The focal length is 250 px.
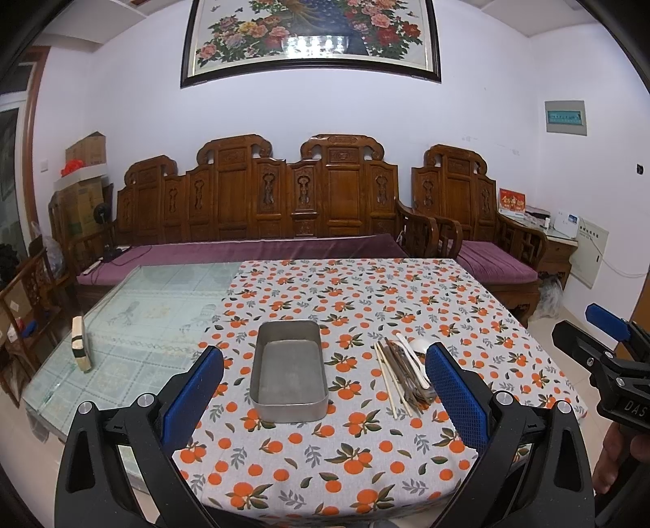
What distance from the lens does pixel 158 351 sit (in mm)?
473

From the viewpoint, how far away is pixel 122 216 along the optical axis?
1.441 meters

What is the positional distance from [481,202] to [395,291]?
4.342ft

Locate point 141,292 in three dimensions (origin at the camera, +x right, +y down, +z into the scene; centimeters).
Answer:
(-64.0, 5.5, 70.1)

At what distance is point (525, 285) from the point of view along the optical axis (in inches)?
41.08

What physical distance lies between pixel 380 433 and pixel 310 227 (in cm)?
131.6

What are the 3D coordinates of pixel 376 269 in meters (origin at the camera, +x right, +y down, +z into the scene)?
(0.180, -0.022, 0.850)

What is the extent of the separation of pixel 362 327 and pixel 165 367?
45.5 centimetres

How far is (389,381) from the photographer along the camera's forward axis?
424 millimetres

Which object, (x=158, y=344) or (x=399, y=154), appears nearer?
(x=158, y=344)

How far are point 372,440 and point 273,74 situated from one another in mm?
1829

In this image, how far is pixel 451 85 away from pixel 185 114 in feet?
6.136

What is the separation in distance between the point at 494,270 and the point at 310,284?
942 mm

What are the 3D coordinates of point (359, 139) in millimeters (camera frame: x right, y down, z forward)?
(220, -857, 1384)

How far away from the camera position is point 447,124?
1336mm

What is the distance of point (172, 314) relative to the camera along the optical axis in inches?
23.66

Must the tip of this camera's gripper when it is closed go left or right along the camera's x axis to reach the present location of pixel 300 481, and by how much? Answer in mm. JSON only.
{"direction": "left", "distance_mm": 33}

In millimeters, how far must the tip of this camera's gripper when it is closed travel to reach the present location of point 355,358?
382

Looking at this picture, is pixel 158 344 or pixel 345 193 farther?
pixel 345 193

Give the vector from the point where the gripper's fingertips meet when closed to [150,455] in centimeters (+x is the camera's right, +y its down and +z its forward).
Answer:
(-4.7, 1.4, -8.9)

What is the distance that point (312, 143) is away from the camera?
4.556ft

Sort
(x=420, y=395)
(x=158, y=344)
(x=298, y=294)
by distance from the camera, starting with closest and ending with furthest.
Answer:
(x=420, y=395)
(x=158, y=344)
(x=298, y=294)

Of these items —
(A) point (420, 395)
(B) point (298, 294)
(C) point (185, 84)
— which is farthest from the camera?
(C) point (185, 84)

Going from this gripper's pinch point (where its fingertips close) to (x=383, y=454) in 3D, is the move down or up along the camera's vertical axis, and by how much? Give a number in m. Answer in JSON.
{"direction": "down", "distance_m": 0.226}

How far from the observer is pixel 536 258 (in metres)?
1.092

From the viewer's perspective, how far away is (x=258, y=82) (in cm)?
121.7

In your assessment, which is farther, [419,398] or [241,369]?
[241,369]
